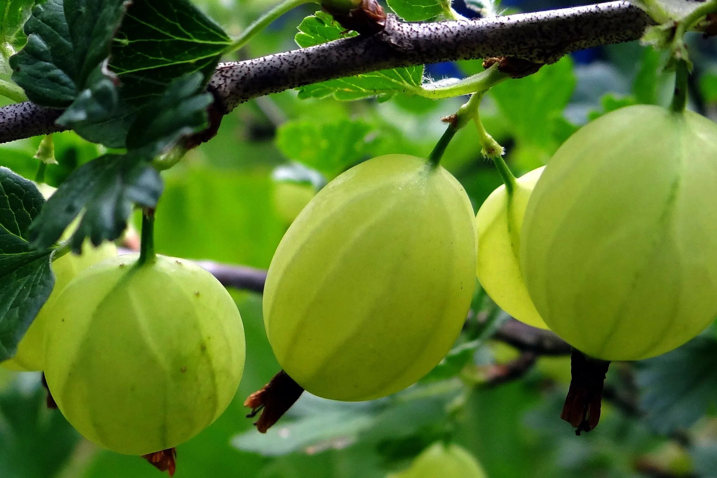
Please verify whether the lens is less than 20 cm from the gooseberry near [637, 232].
Options: Yes | No
Answer: Yes
Please verify whether the lens is less than 4 cm from the brown calyx remains near [584, 392].
Options: Yes | No
Answer: No
Please verify whether the lens is less than 20 cm from the spot at [159, 338].
Options: No | Yes
Answer: Yes
Please verify whether the lens is less than 6.2 cm from the dark green leaf near [704, 382].
Options: No | Yes
Answer: No
Please verify whether the lens is less than 22 cm from the berry stem near [462, 85].
Options: No | Yes
Answer: Yes
Please verify whether the lens is less than 50 cm from the spot at [200, 245].
Options: No | Yes
Answer: Yes
What is the true 3D distance from the gooseberry near [637, 232] to the brown calyx remains near [584, 392]?
Answer: 1.7 cm
How far away from the viewer does the spot at [185, 302] sit?
Options: 5.3 cm | 8.9 cm | 3.1 cm
Answer: 8.9 cm
